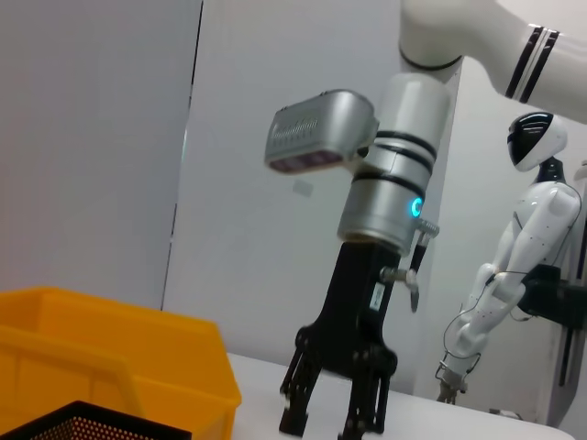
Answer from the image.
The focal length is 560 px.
Operator: Report the depth value at the trash can located at (109, 357). Roughly is fine.
Robot: about 37 cm
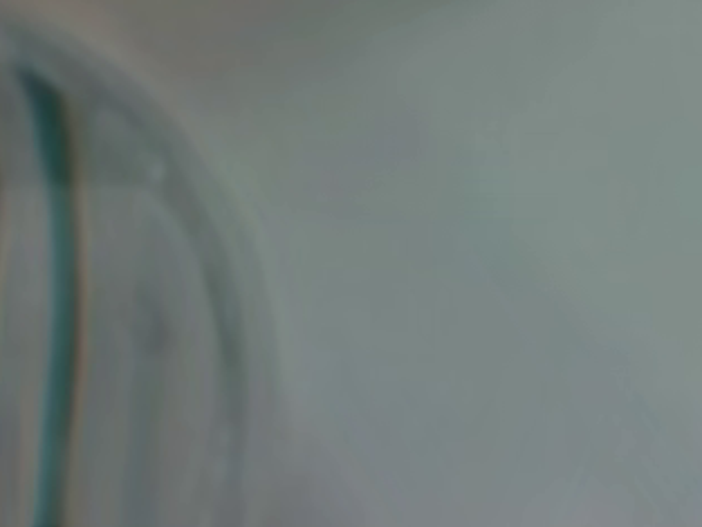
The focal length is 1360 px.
Operator: Report the depth value at the point at (14, 465). Roughly is fine.
Robot: about 20 cm
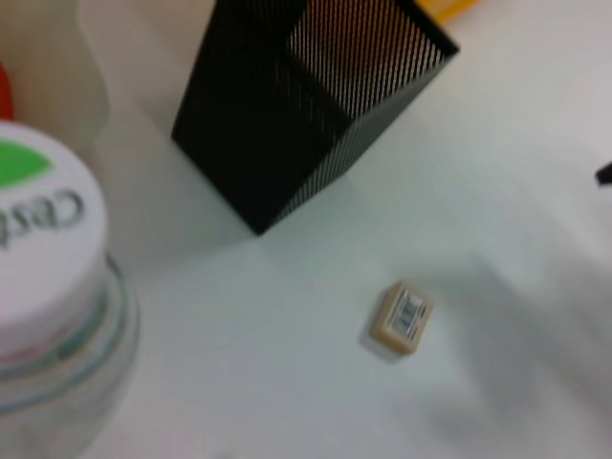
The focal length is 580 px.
Operator: Report the depth value at the eraser located at (402, 318). Roughly is fine.
Robot: about 30 cm
